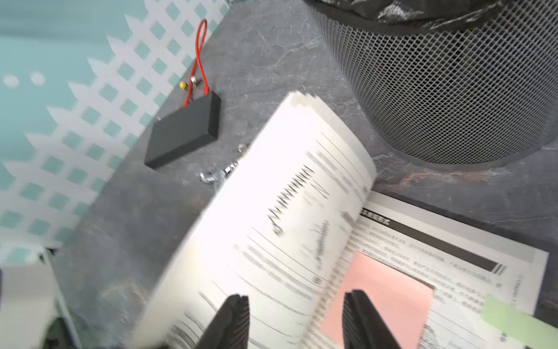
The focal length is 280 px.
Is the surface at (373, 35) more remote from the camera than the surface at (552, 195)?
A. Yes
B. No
B
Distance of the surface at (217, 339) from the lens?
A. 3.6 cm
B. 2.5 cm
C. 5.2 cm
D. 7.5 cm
D
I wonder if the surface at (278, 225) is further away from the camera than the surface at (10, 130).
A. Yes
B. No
B
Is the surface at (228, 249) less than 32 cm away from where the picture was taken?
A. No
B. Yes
B
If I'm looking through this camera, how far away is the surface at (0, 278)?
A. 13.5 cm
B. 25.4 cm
A
